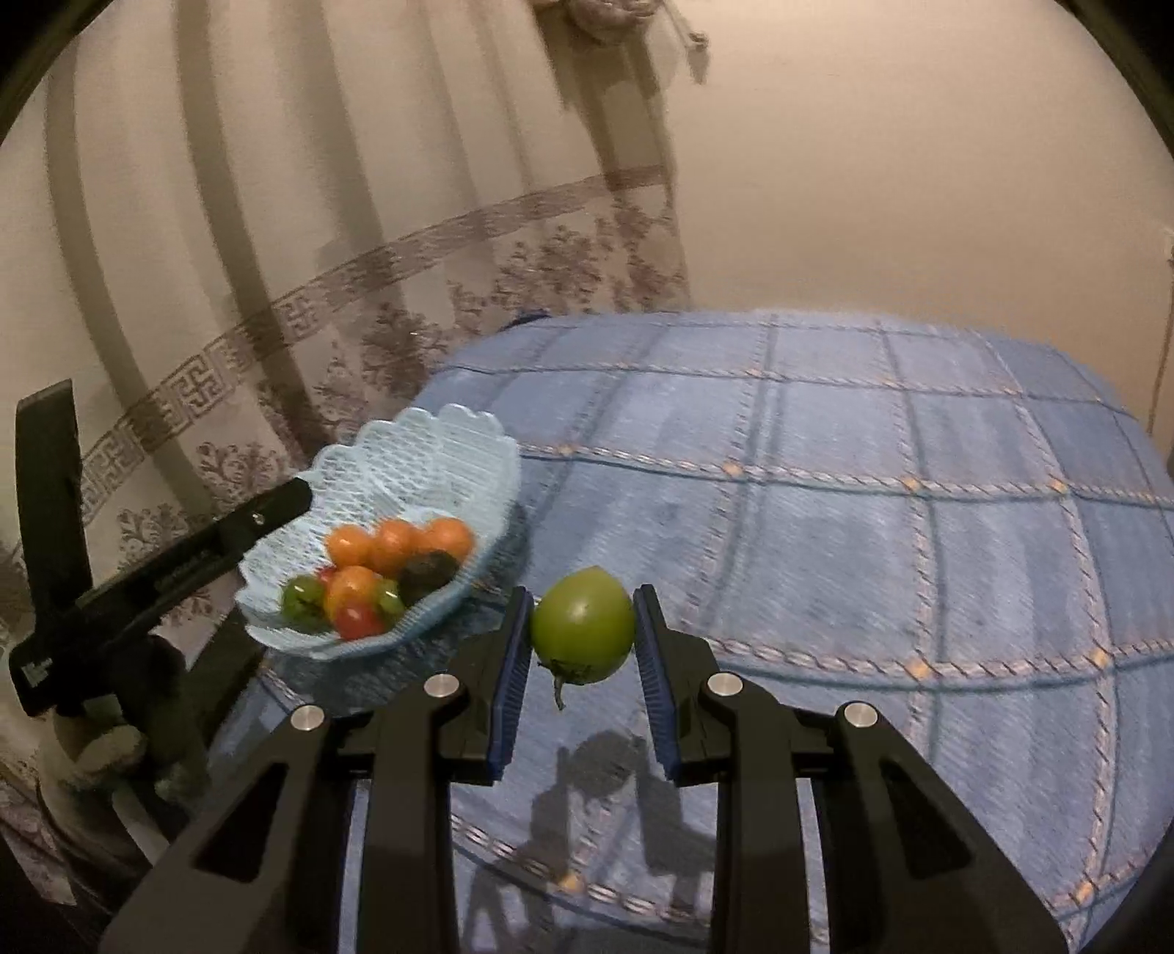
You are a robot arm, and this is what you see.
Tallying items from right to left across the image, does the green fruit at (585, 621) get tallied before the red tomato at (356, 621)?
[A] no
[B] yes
[B] yes
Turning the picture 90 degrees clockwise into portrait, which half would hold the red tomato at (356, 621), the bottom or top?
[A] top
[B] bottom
[A] top
